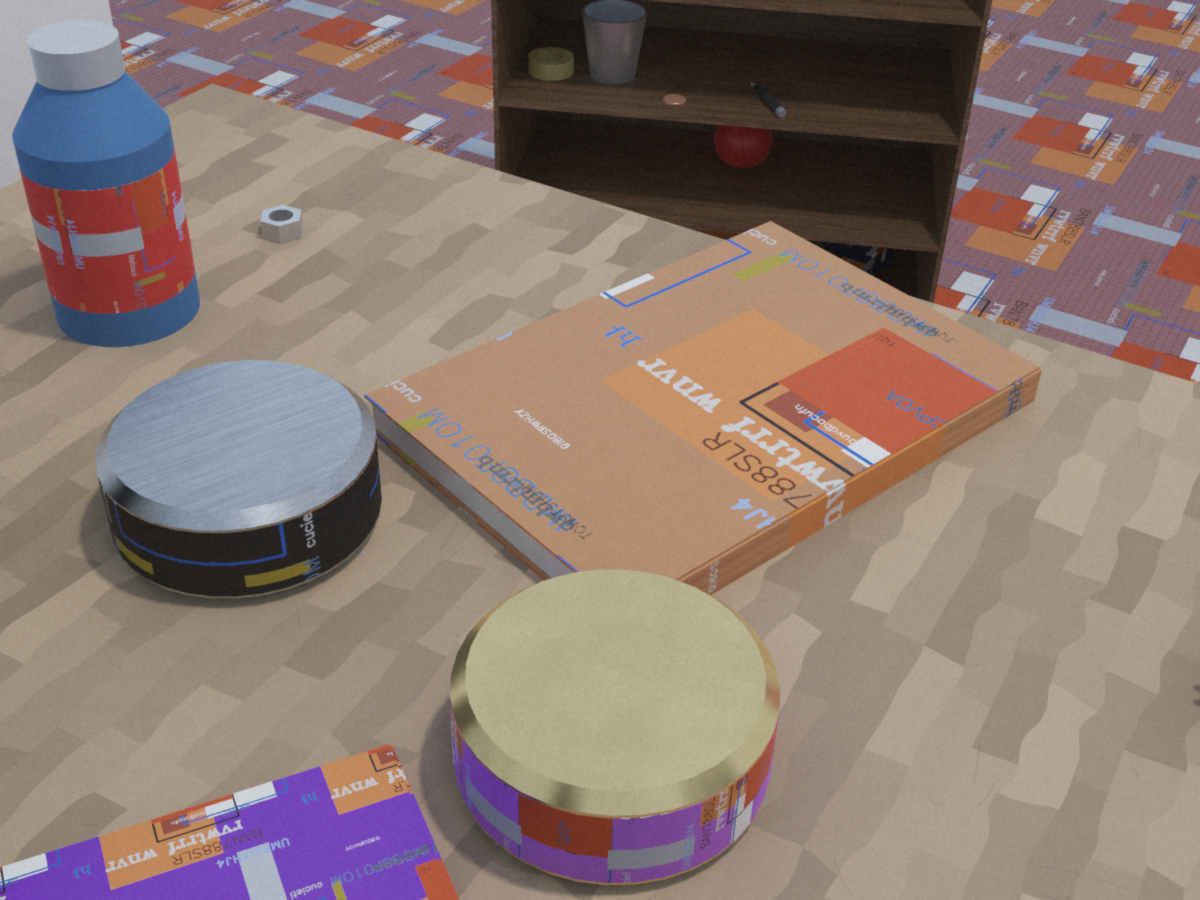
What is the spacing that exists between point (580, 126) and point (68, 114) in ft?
4.740

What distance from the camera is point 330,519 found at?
43.3cm

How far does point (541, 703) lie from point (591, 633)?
0.091 feet

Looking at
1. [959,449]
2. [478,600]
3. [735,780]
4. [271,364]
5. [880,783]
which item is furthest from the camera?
[959,449]

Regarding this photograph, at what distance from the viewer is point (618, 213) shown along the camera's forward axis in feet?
2.082

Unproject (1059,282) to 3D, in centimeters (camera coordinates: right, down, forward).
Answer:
(68.1, -24.8, 214.8)

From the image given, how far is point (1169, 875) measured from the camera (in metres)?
0.368

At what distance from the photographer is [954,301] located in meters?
2.099

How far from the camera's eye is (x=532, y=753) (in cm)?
34.9

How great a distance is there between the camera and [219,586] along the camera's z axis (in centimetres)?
43.0

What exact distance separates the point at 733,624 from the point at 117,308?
277mm

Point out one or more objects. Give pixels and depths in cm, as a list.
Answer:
- can (613, 726): 35.6 cm
- nut (281, 224): 60.2 cm

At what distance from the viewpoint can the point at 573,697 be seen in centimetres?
36.4

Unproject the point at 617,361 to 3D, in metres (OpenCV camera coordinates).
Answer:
(0.006, -0.032, 0.518)

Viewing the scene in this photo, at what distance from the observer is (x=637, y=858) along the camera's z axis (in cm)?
35.0

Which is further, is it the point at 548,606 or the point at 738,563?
the point at 738,563

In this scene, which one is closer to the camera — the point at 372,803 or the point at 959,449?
the point at 372,803

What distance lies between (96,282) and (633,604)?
0.256 meters
